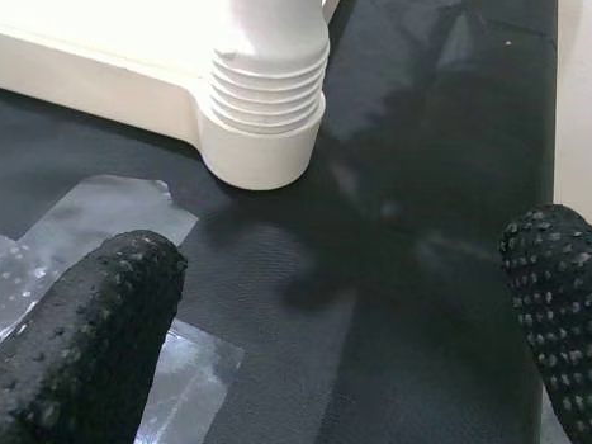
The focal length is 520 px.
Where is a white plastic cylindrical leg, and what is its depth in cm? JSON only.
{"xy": [261, 104], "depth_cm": 20.2}
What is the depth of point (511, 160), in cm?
27.2
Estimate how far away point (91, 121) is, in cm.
24.6
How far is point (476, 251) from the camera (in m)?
0.228
